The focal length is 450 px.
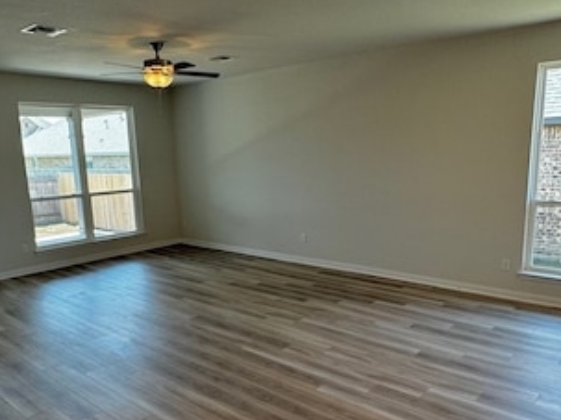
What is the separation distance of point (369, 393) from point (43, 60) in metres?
4.92

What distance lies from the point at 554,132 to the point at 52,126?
628cm

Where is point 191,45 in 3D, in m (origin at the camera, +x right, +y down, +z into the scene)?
(-0.91, -1.65, 4.76)

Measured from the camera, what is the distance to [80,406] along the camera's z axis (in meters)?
2.80

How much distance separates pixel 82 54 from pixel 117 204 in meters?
2.91

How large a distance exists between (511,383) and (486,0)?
2.82 metres

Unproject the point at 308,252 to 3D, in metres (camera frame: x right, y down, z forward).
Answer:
(0.38, 0.64, 6.39)

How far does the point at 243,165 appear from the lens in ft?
23.0

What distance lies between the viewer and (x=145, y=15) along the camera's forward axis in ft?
12.1

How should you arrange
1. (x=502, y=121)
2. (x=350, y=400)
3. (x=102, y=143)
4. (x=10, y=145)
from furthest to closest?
(x=102, y=143), (x=10, y=145), (x=502, y=121), (x=350, y=400)

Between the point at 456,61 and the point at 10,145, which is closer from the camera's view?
the point at 456,61

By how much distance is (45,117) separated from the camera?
6.49m

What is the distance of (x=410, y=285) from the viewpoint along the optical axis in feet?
17.2

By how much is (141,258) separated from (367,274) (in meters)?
3.52

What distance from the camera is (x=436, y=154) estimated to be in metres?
5.10

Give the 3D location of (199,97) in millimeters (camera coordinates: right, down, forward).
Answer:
(-1313, -1762, 7414)

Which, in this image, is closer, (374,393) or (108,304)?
(374,393)

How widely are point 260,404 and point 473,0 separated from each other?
333cm

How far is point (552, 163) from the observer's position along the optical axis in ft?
14.7

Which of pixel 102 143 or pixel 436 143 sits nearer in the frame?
pixel 436 143

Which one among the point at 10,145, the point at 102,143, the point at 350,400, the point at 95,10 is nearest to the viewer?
the point at 350,400

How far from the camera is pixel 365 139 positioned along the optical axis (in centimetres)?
562

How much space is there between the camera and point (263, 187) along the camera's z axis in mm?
6804
